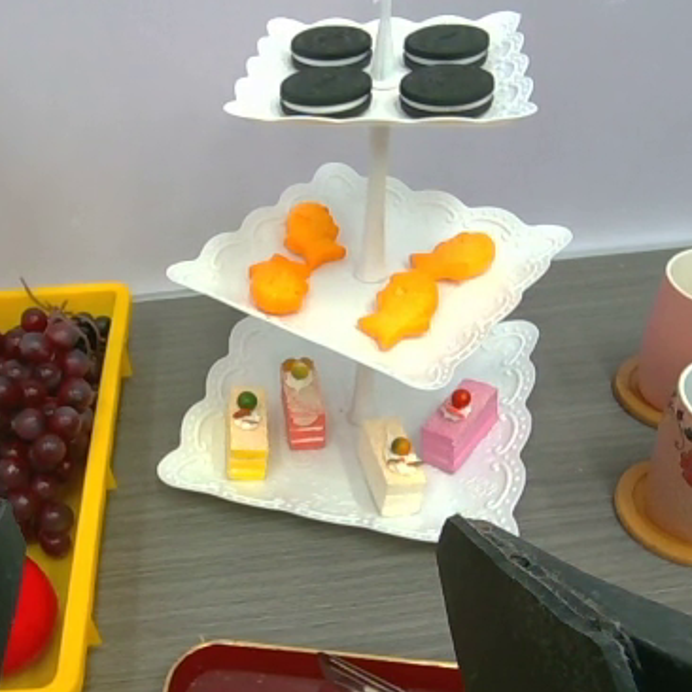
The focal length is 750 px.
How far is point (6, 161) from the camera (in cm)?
63.7
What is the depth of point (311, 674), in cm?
42.8
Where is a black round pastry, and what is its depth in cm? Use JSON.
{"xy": [314, 91], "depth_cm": 36.5}
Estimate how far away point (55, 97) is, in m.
0.604
